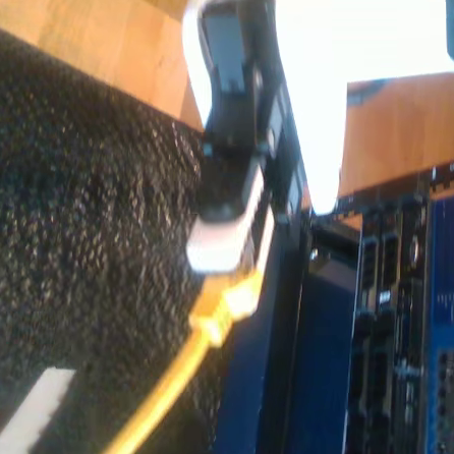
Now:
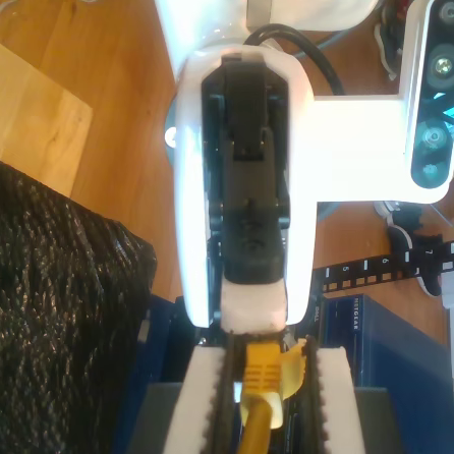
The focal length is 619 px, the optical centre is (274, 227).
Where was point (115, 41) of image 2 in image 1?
out of view
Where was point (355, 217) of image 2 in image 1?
out of view
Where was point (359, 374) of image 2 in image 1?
out of view
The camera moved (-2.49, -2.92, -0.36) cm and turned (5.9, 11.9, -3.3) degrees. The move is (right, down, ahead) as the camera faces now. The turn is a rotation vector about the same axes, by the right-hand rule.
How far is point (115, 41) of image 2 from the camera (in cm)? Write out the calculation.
Match in image 1: out of view, so can't triangulate
Depth ~ 207.5 cm
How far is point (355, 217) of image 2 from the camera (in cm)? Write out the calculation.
Match in image 1: out of view, so can't triangulate
Depth ~ 298.8 cm
